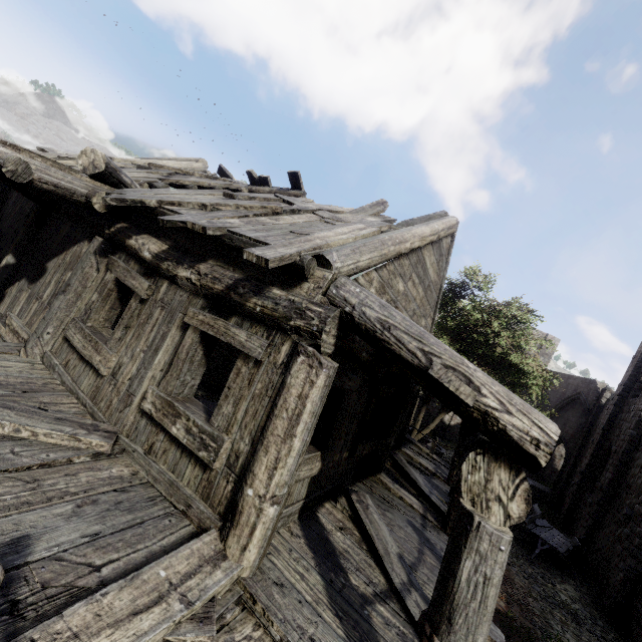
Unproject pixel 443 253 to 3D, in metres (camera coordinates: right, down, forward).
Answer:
(2.94, -1.62, 7.68)

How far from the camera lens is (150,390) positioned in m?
4.02

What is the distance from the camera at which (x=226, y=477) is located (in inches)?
136

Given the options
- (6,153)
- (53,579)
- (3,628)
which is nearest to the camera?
(3,628)

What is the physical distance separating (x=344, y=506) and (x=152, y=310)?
431cm

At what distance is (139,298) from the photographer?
480 cm

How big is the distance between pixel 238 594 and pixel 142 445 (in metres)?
2.03

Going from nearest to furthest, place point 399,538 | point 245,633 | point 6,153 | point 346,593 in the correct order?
point 245,633 < point 346,593 < point 6,153 < point 399,538

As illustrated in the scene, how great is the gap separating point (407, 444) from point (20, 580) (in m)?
12.3

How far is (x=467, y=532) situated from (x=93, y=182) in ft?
22.6

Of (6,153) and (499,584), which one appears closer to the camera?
(499,584)

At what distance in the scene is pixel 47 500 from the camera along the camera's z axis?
9.62 feet

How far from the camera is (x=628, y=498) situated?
13.6 metres

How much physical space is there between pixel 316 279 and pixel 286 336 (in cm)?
73

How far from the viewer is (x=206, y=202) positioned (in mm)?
4852

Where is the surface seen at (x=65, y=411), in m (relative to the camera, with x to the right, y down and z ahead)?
(-3.41, 1.21, 4.29)

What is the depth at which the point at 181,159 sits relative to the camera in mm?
12484

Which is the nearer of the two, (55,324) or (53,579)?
(53,579)

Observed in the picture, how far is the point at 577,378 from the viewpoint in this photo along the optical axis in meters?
26.4

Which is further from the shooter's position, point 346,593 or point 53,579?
point 346,593

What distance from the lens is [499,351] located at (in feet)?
55.6

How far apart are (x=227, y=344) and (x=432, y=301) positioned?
34.4ft

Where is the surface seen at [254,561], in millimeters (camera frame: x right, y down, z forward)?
(-643, 2317, 3096)
